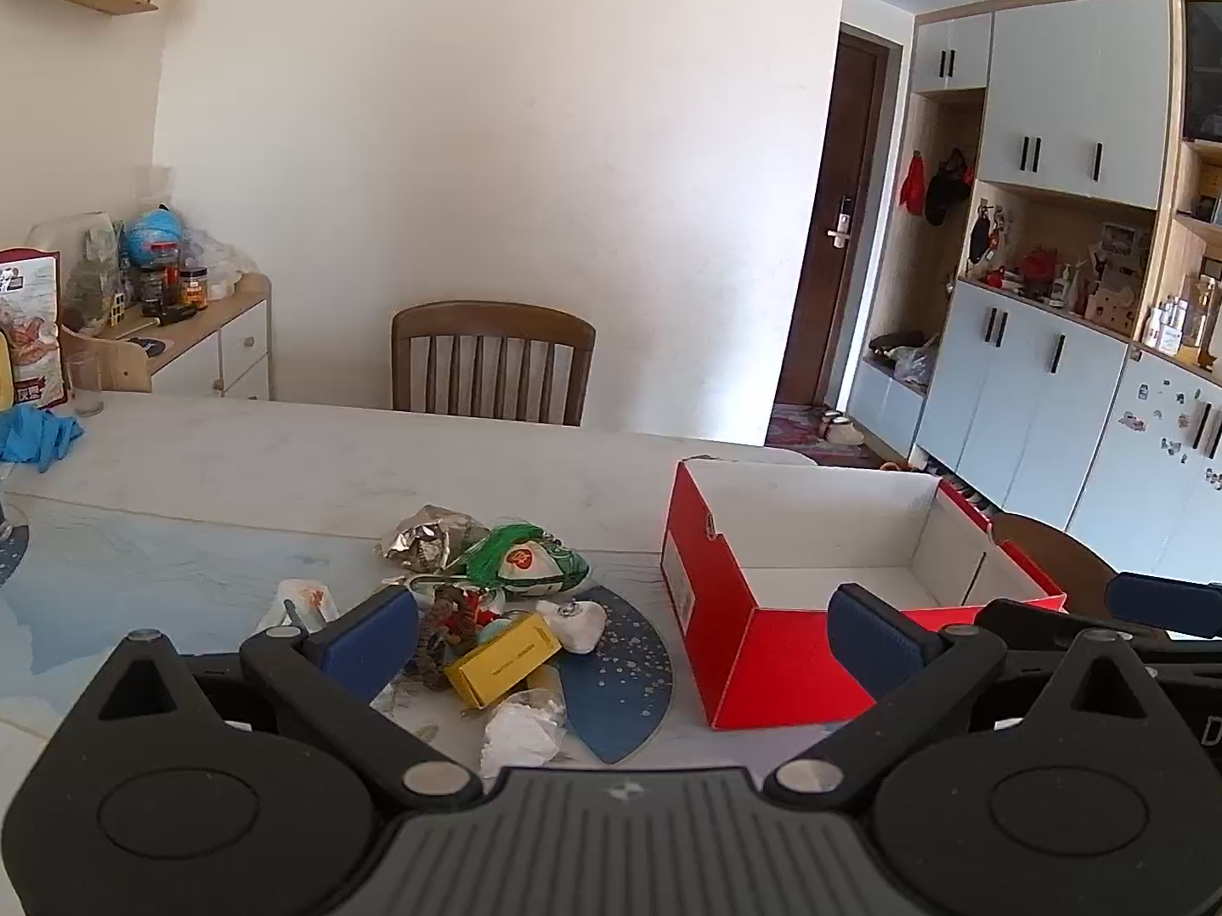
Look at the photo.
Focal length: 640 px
Let's figure out how wide the yellow box at <504, 659> is. Answer: 1.4 inches
How far back from the lens is the yellow box at <504, 659>? Answer: 15.2 inches
Depth estimate for the cluttered sideboard at <206, 332>, please. Answer: 38.6 inches
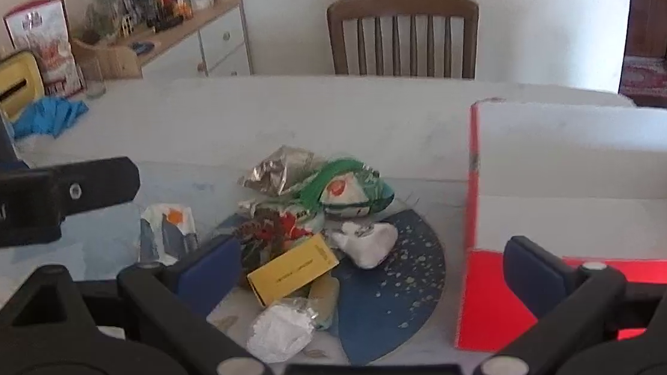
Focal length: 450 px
How far back from the lens is the wooden chair at <403, 5>? Answer: 50.9 inches
Depth estimate for the yellow box at <294, 268>, please. Answer: 13.6 inches
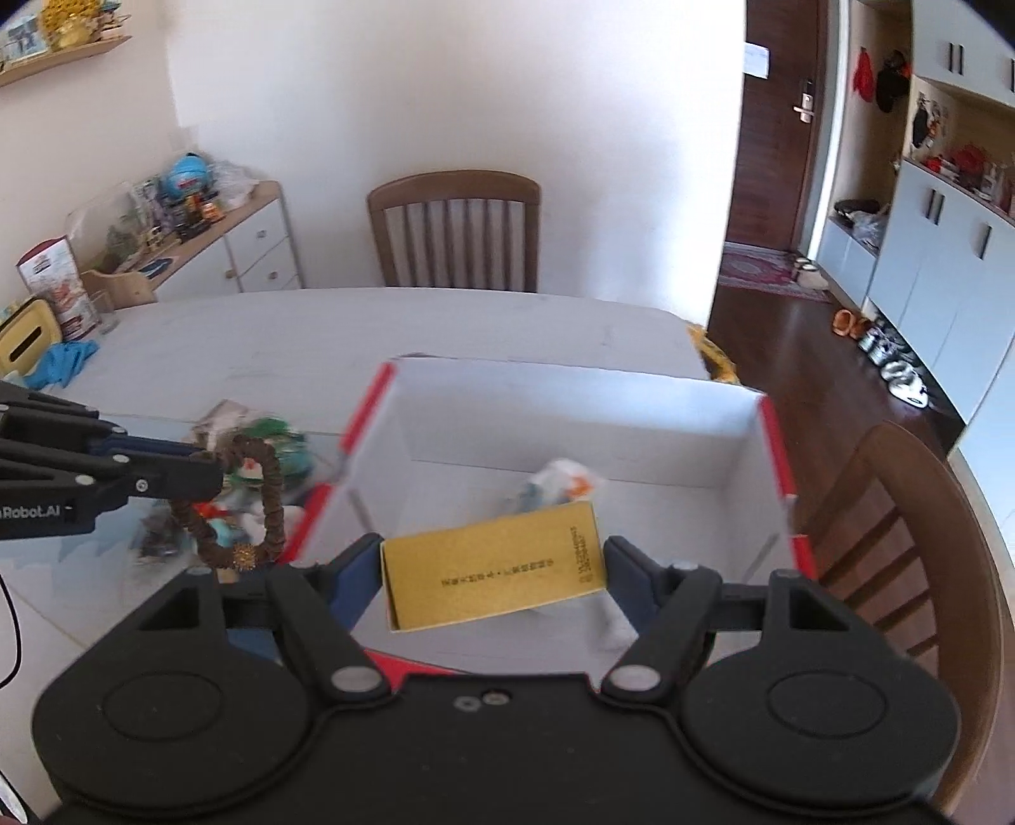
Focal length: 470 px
How far back from the lens is the yellow carton at <495, 565>? Answer: 5.1 inches
Depth estimate for the sideboard at <210, 248>, please. Answer: 36.6 inches
